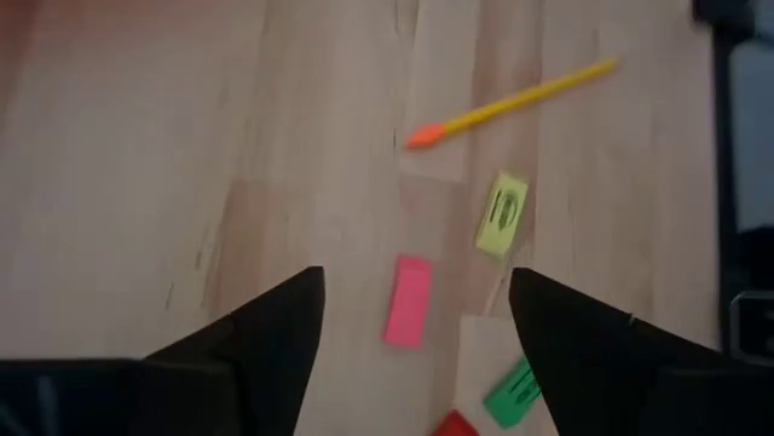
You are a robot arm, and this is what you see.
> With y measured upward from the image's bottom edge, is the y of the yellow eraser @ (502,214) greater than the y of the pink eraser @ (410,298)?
Yes.
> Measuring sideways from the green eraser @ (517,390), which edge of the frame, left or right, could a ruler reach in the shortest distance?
Right.
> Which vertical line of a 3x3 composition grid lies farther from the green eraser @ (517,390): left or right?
Left.
